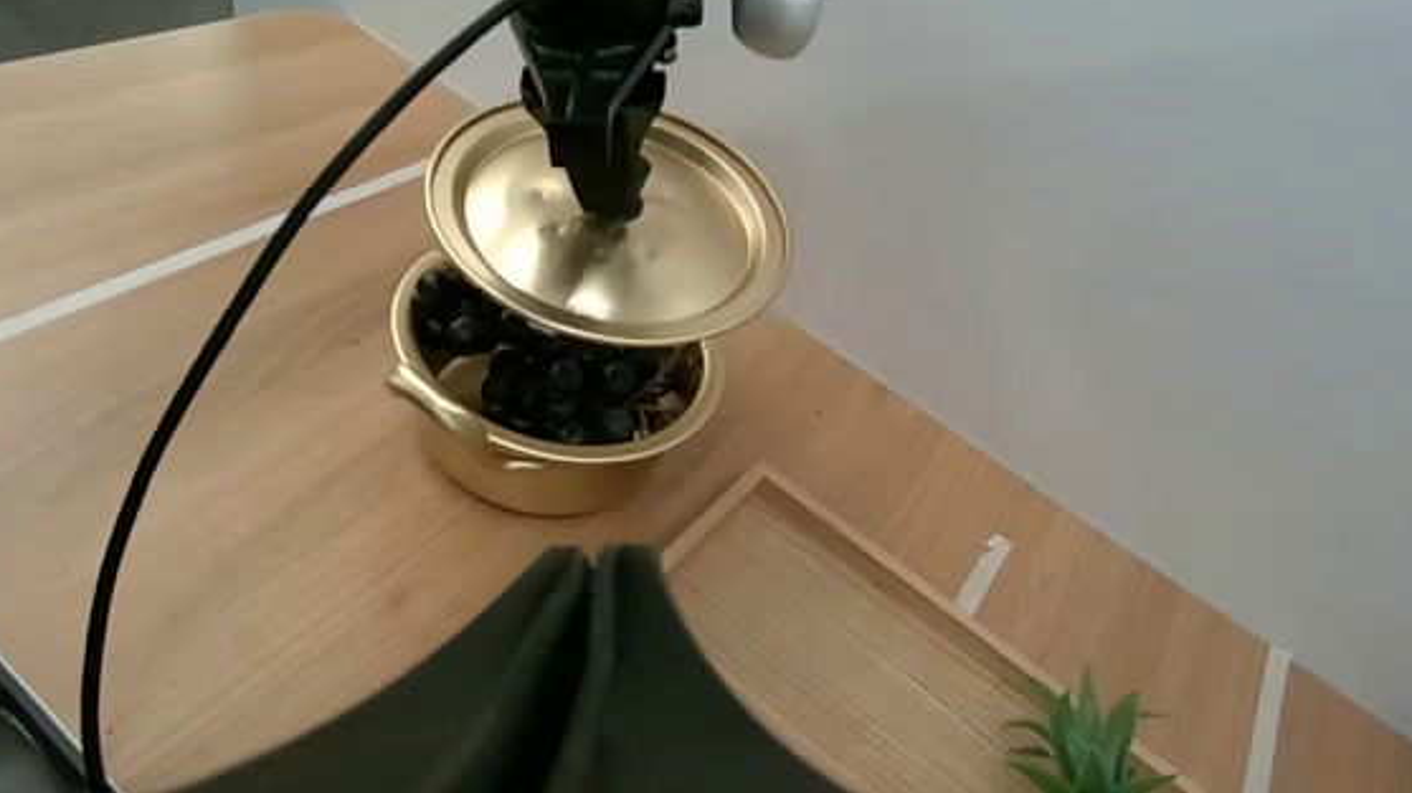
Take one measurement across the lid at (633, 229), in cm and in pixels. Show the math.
Physical size ≈ 16.2 cm
Endpoints: (429, 215), (790, 240)
Apparent size = √((790 - 429)² + (240 - 215)²) = 362 px
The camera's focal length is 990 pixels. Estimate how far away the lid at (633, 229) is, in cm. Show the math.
Distance = focal length · physical size / apparent size = 990 · 16.2 / 362 = 44.3 cm
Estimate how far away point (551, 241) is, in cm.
42.0
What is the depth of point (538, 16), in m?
0.348
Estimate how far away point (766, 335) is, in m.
0.650
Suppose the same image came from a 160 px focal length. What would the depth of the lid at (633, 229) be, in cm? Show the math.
Distance = focal length · physical size / apparent size = 160 · 16.2 / 362 = 7.2 cm
